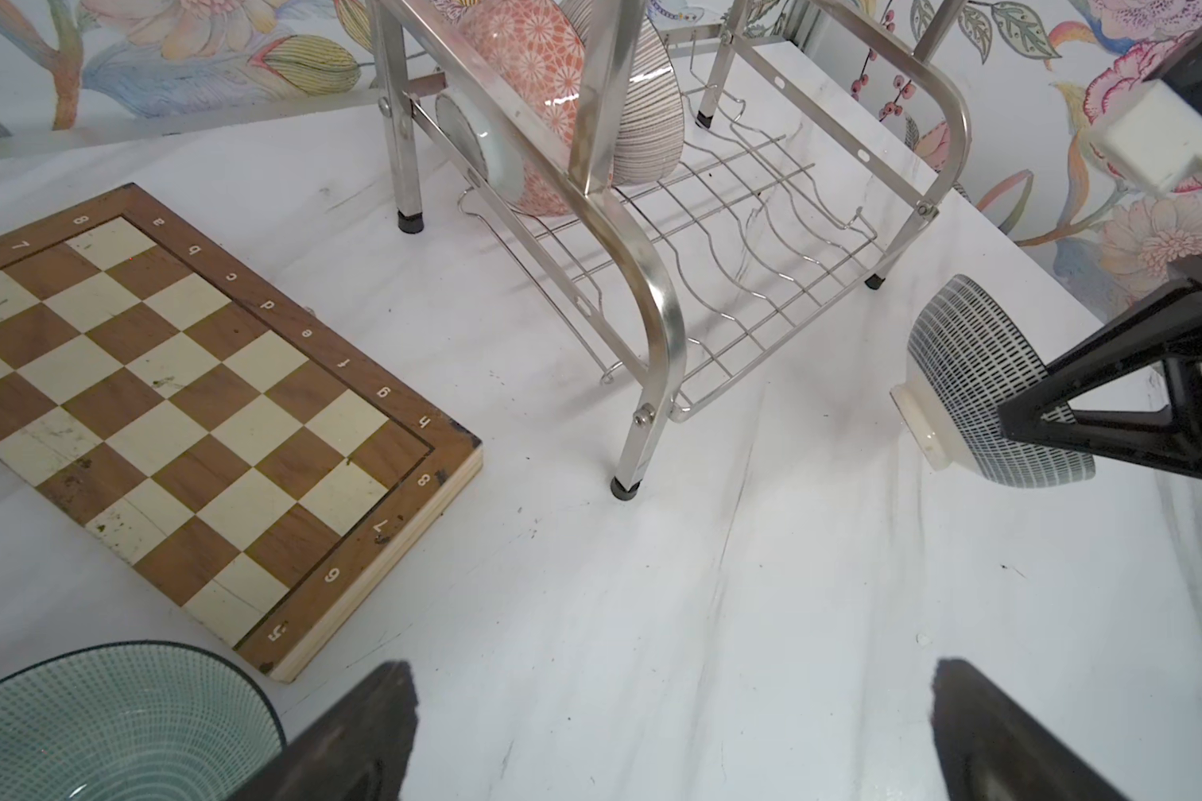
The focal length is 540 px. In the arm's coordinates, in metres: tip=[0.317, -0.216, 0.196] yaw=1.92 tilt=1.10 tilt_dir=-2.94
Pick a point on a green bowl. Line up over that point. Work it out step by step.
Green bowl: at (75, 765)
Going straight down, the gripper lands at: (560, 758)
Gap right in the image ≈ -0.165 m
Gap up in the image ≈ -0.003 m
Image right, in the arm's axes = (cos(yaw), sin(yaw)) = (cos(1.92), sin(1.92)) = (-0.342, 0.940)
Image up, in the arm's axes = (-sin(yaw), cos(yaw)) = (-0.940, -0.342)
Move = gap right × image right + gap up × image up = -0.165 × (-0.342, 0.940) + (-0.003) × (-0.940, -0.342) = (0.059, -0.154) m
New position = tip + move = (0.317, -0.216) + (0.059, -0.154) = (0.376, -0.370) m
Length of the move = √(0.059² + (-0.154)²) = 0.165 m
Lined up already (within 0.02 m)? 0.165 ≥ 0.02, so no
